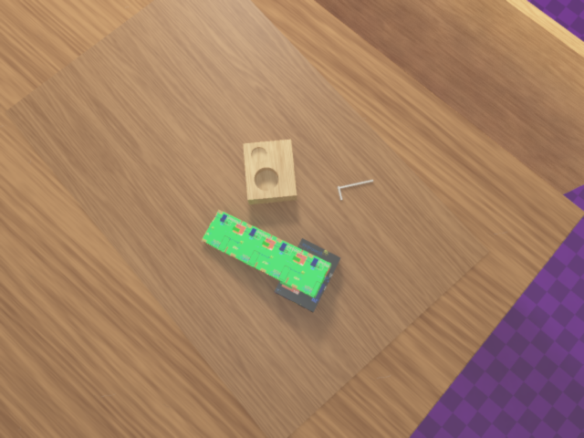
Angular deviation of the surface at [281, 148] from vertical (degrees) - 90°
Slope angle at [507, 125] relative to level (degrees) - 90°
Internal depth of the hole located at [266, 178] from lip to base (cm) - 1.7cm
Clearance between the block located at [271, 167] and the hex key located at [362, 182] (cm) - 6.6cm
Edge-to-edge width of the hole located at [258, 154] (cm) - 2.5cm
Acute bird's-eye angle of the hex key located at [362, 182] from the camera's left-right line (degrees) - 13°
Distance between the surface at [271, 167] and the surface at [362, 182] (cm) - 14.7cm
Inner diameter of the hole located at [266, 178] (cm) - 3.8cm
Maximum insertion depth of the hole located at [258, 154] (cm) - 0.6cm
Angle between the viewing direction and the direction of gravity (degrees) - 11°
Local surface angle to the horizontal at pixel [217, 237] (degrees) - 11°
